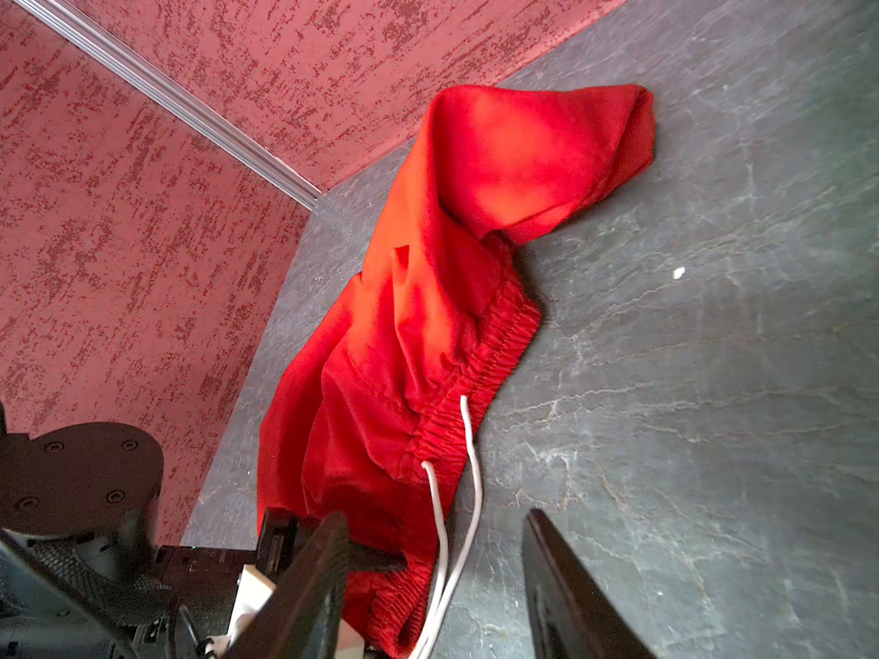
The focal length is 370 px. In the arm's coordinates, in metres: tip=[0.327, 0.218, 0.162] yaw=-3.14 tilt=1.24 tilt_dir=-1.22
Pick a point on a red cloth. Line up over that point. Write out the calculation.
Red cloth: at (426, 330)
Where the gripper would land: (639, 564)
Offset right in the image ≈ -0.061 m
Offset up in the image ≈ 0.117 m
Image right, in the arm's axes = (cos(yaw), sin(yaw)) = (cos(-3.14), sin(-3.14)) = (-1.000, -0.002)
Image up, in the arm's axes = (-sin(yaw), cos(yaw)) = (0.002, -1.000)
Move = offset right * image right + offset up * image up = -0.061 * (-1.000, -0.002) + 0.117 * (0.002, -1.000) = (0.061, -0.117) m
New position = tip + move = (0.327, 0.218) + (0.061, -0.117) = (0.388, 0.101) m
Distance to move = sqrt(0.061^2 + (-0.117)^2) = 0.132 m
Already lined up (within 0.02 m)? 0.132 >= 0.02, so no
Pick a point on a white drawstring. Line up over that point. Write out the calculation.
White drawstring: at (441, 600)
Where the gripper would land: (639, 564)
Offset right in the image ≈ -0.127 m
Offset up in the image ≈ -0.013 m
Image right, in the arm's axes = (cos(yaw), sin(yaw)) = (cos(-3.14), sin(-3.14)) = (-1.000, -0.002)
Image up, in the arm's axes = (-sin(yaw), cos(yaw)) = (0.002, -1.000)
Move = offset right * image right + offset up * image up = -0.127 * (-1.000, -0.002) + (-0.013) * (0.002, -1.000) = (0.127, 0.013) m
New position = tip + move = (0.327, 0.218) + (0.127, 0.013) = (0.454, 0.231) m
Distance to move = sqrt(0.127^2 + 0.013^2) = 0.128 m
Already lined up (within 0.02 m)? 0.128 >= 0.02, so no
